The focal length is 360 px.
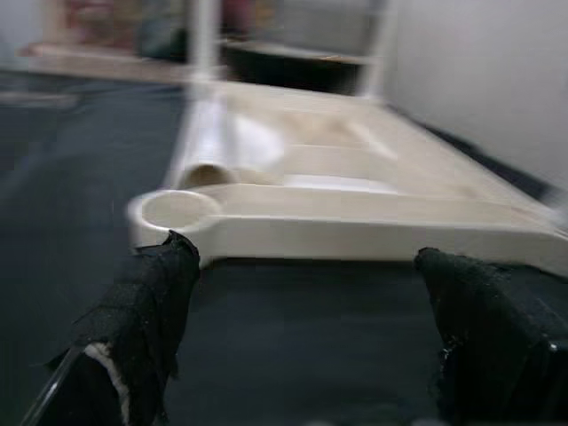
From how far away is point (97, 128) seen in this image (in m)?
0.47

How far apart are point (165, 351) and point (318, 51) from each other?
0.80 metres

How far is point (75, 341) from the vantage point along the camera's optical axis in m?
0.06

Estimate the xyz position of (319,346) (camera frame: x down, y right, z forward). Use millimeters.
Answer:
(78, 18, 209)

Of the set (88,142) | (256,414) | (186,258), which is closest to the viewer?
(186,258)

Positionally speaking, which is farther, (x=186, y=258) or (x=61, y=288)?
(x=61, y=288)

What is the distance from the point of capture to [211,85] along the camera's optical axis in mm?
562

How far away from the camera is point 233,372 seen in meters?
0.19

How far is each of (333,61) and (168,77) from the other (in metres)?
0.48

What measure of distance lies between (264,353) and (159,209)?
4.29 inches

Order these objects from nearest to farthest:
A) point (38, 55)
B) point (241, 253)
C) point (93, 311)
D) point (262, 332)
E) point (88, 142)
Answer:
point (93, 311) < point (262, 332) < point (241, 253) < point (88, 142) < point (38, 55)

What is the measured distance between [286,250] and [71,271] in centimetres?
14.3

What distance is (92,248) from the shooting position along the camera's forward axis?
10.18 inches

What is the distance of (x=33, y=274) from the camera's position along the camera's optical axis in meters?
0.23

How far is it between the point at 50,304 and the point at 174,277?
17.2 centimetres

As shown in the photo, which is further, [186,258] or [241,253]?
[241,253]

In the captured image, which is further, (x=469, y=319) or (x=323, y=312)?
(x=323, y=312)

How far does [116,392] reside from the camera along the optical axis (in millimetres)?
62

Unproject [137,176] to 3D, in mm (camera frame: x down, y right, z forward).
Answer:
(-37, -154, 367)

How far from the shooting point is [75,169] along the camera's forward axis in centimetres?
36.3

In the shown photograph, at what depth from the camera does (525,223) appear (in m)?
0.29

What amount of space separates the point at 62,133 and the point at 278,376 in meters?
0.41

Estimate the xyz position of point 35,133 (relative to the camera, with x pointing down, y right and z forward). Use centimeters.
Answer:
(-9.4, -30.0, 42.6)
